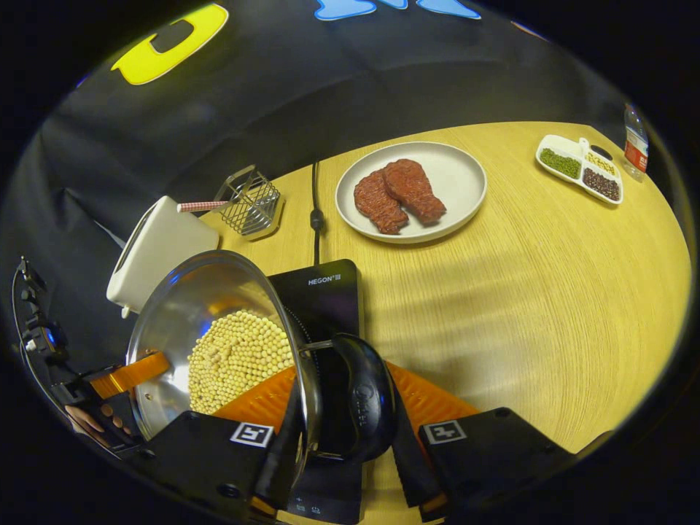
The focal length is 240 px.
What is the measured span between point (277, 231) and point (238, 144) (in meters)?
0.26

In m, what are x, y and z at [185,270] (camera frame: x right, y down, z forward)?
(-0.163, 0.008, 0.191)

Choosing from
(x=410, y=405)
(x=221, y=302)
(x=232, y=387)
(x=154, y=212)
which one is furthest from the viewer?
(x=154, y=212)

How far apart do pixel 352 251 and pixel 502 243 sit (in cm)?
18.0

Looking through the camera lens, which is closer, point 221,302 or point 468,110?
point 221,302

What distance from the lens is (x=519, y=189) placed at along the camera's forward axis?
0.24m

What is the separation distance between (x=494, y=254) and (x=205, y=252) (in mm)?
284

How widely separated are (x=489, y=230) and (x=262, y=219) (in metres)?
0.32

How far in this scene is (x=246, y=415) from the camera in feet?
0.23

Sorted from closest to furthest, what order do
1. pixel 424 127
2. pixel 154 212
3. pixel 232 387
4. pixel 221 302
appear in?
pixel 232 387, pixel 221 302, pixel 154 212, pixel 424 127

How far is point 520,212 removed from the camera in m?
0.23

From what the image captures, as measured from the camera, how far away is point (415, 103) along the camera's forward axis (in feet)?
1.12

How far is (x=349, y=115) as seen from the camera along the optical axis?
0.37 meters

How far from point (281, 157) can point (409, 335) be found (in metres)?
0.46

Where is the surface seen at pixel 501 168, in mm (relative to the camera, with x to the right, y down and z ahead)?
(226, -160, 269)

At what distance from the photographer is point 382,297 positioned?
0.797 ft

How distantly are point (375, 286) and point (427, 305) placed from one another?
62mm

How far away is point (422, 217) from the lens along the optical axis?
25.4cm

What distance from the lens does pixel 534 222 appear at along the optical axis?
21.0cm

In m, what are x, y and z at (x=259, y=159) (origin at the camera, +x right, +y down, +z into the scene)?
(-0.196, -0.258, 0.440)

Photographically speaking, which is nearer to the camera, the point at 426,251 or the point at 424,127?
the point at 426,251

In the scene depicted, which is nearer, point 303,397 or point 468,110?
point 303,397

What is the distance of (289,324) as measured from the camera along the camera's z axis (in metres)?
0.11
